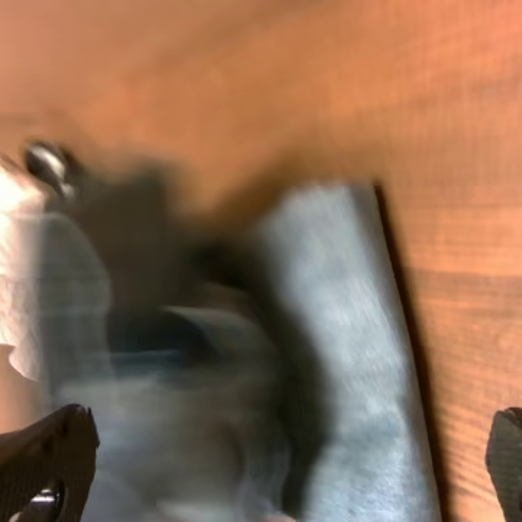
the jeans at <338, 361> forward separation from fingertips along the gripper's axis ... 0.13 meters
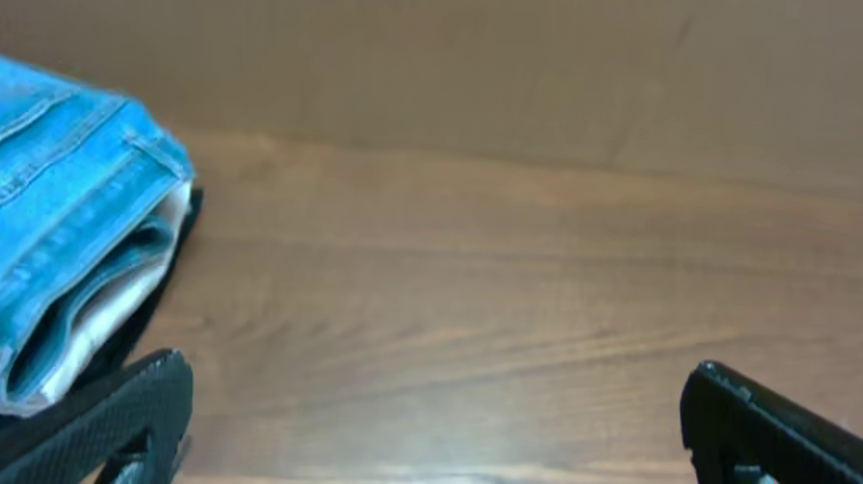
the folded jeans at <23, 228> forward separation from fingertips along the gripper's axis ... 0.19 meters
